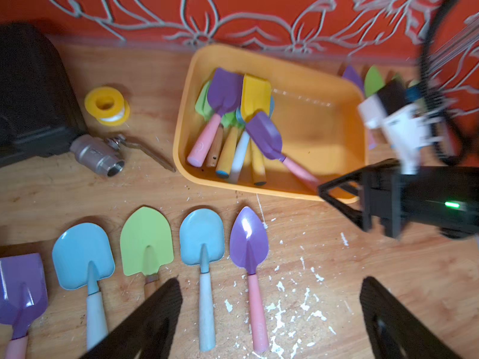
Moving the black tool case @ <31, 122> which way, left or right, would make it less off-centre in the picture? right
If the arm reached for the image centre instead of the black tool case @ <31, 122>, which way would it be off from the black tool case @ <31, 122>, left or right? right
